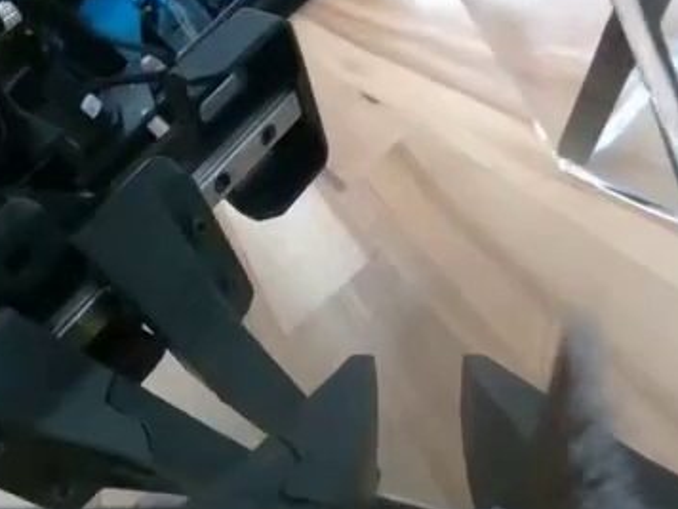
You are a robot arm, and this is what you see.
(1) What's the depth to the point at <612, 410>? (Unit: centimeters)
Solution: about 13.0 cm
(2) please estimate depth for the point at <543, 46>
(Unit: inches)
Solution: about 9.2 in
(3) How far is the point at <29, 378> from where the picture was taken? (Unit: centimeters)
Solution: about 11.8 cm
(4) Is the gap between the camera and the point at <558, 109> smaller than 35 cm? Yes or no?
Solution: yes
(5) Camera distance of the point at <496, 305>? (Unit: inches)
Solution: about 6.7 in
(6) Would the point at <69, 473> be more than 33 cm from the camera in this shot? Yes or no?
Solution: no
